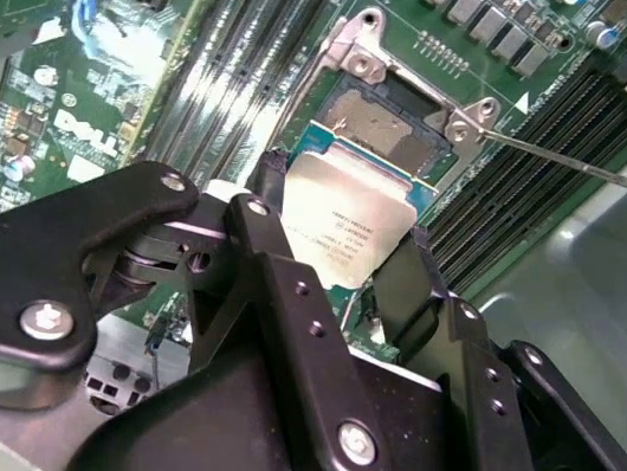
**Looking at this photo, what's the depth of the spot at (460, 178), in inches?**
7.7 in

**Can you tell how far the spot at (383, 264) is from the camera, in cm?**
15.6 cm

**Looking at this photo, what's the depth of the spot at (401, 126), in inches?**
7.2 in

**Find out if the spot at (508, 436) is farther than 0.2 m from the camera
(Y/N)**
N

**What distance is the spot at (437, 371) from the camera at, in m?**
0.103 m

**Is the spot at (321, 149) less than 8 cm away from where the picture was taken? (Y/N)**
N

